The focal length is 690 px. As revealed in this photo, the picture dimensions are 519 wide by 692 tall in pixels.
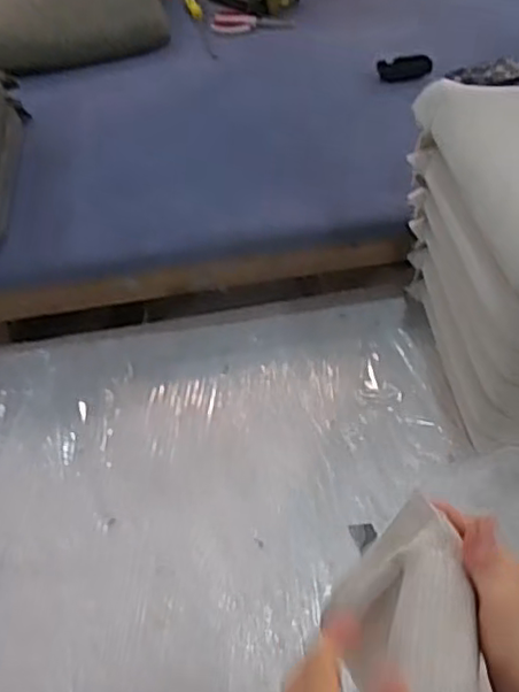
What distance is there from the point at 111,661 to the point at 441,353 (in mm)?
652

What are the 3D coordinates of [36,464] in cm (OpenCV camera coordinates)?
(-33.0, 18.7, 108.1)

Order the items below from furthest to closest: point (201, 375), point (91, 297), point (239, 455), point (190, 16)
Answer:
point (190, 16) → point (91, 297) → point (201, 375) → point (239, 455)

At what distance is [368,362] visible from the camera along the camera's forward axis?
1.130m

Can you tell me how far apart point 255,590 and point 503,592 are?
544 millimetres

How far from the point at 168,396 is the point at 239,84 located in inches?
27.58

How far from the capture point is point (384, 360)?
112.7 cm

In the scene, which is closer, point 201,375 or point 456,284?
point 456,284

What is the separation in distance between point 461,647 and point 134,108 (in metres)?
1.309

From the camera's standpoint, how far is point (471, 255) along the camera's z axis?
854 millimetres

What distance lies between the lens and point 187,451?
1067 mm

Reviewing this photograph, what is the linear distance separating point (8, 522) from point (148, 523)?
0.194 meters

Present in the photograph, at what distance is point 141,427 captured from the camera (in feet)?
3.647

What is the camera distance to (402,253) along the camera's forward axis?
121.7cm

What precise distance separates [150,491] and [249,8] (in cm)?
119.6

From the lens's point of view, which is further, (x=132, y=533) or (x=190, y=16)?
(x=190, y=16)

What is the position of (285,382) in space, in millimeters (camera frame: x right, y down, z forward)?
(46, 64, 1138)

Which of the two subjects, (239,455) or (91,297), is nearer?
(239,455)

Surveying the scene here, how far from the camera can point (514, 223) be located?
724 mm

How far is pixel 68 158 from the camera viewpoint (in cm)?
135.8

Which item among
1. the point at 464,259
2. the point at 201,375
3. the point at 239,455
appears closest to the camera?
the point at 464,259

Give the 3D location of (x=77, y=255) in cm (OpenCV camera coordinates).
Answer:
(-30.1, -13.9, 129.6)

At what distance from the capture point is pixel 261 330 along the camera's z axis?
4.050 ft
